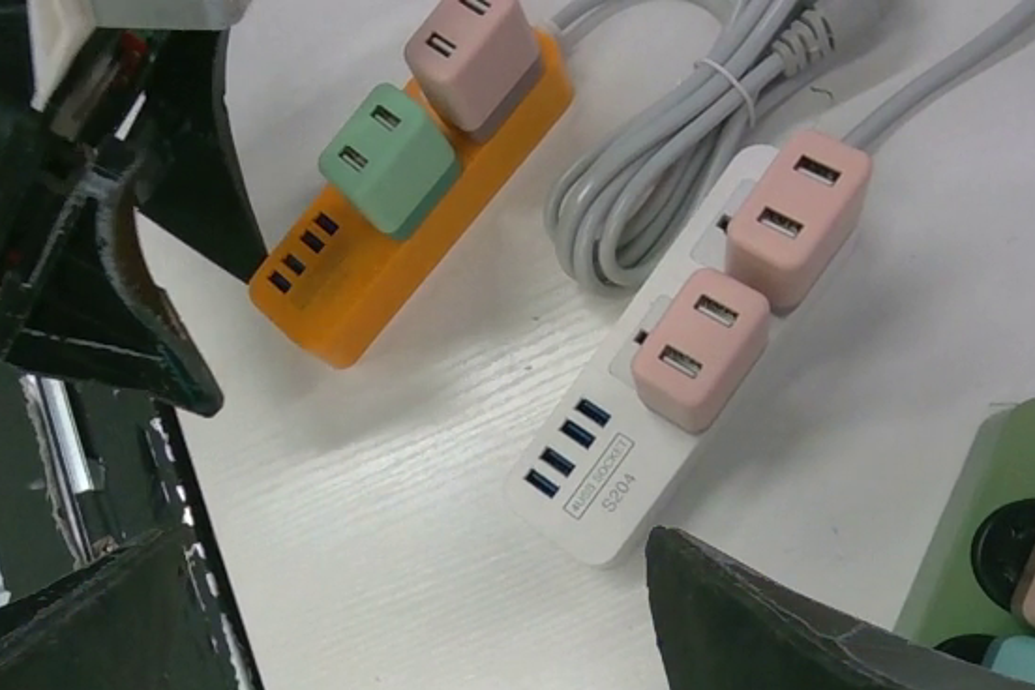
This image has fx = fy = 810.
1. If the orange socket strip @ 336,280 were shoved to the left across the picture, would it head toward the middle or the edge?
The edge.
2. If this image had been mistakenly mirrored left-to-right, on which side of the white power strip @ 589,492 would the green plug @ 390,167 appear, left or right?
Right.
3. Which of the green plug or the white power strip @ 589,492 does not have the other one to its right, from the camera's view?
The white power strip.
